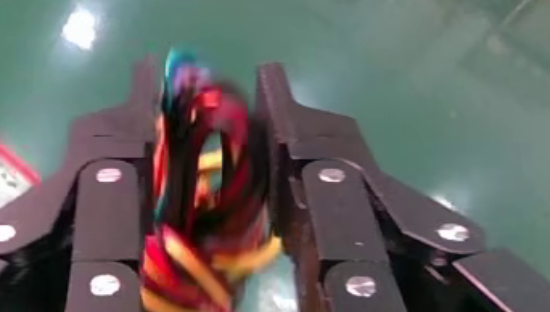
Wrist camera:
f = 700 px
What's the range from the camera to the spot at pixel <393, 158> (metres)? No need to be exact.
~2.53 metres
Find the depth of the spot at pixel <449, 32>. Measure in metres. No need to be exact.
~3.55 metres
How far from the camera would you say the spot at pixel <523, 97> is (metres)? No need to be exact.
~3.54 metres
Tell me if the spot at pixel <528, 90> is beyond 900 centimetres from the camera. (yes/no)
no
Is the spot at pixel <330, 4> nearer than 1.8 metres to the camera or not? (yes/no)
no
